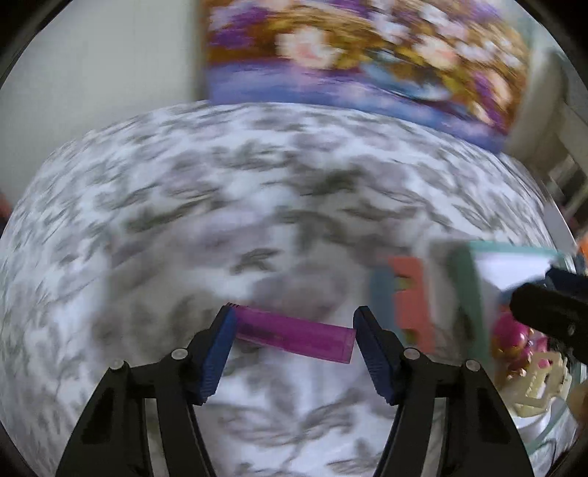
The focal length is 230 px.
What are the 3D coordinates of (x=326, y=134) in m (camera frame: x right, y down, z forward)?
(0.040, -0.142, 0.242)

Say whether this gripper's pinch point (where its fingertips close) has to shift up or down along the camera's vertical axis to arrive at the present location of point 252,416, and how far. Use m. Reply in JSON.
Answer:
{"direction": "down", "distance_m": 0.064}

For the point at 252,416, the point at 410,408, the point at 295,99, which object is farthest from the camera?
the point at 295,99

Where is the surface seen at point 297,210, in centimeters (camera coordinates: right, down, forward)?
(0.4, -3.4, 18.2)

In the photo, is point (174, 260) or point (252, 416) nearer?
point (252, 416)

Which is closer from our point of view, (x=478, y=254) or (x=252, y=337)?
(x=252, y=337)

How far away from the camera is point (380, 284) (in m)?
0.14

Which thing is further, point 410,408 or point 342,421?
point 342,421

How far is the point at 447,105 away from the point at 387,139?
16.9cm

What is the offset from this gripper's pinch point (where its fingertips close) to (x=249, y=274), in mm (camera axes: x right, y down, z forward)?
(-30, -19, 24)

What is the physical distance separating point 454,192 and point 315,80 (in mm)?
243

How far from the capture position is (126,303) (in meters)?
0.13

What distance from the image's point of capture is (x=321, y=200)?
0.19 meters

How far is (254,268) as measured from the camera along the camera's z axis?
0.514ft

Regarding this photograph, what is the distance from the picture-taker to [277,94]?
10.79 inches

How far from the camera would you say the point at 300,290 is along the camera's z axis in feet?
0.49

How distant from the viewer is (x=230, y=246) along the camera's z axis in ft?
0.54

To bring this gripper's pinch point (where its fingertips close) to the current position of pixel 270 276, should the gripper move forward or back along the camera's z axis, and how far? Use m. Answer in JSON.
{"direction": "forward", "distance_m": 0.024}

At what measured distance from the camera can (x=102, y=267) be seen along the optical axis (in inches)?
5.77

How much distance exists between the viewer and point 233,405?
0.364ft

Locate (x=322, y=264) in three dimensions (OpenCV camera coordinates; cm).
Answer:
(2.1, 0.8, 16.0)

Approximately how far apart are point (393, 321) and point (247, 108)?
12.52 inches

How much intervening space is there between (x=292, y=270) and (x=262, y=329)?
0.05 meters

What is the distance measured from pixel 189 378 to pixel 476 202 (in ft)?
1.07

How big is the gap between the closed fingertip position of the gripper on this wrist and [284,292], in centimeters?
2.1

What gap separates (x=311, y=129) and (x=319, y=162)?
69 mm

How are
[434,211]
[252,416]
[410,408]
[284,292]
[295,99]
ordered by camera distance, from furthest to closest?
1. [295,99]
2. [434,211]
3. [284,292]
4. [252,416]
5. [410,408]
